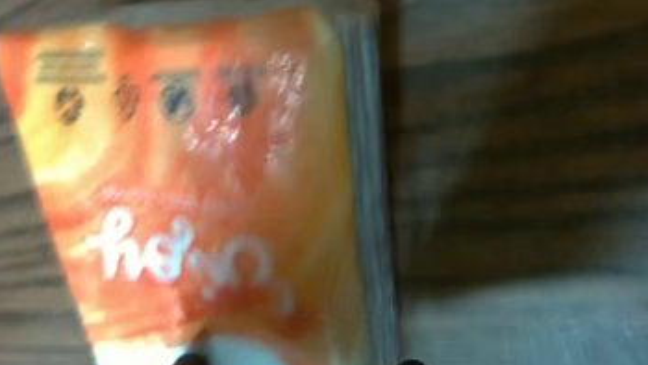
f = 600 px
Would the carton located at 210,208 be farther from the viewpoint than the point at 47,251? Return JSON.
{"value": false}
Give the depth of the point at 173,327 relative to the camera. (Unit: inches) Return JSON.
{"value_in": 3.6}
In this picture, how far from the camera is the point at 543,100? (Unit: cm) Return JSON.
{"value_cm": 8.6}
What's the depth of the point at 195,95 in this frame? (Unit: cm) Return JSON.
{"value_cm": 7.7}
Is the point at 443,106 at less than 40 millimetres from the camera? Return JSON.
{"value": false}
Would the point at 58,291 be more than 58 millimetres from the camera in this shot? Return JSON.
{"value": true}
